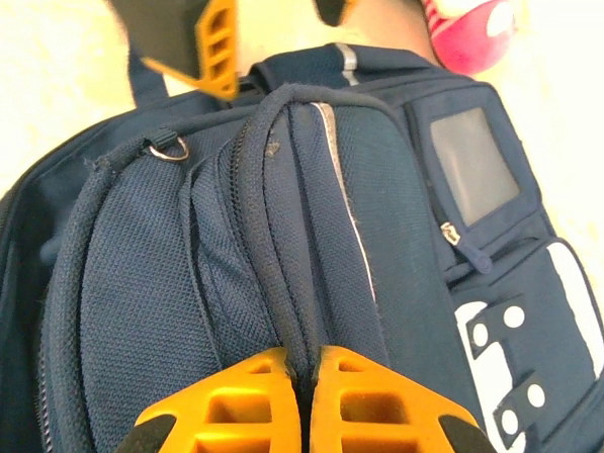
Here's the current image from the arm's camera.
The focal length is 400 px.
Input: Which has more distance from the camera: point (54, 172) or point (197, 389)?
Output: I think point (54, 172).
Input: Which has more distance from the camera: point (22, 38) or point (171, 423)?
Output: I think point (22, 38).
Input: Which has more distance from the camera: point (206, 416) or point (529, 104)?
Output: I think point (529, 104).
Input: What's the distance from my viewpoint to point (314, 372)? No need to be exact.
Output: Roughly 79 millimetres from the viewpoint.
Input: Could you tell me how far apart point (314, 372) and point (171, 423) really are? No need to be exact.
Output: Roughly 29 millimetres in a straight line.
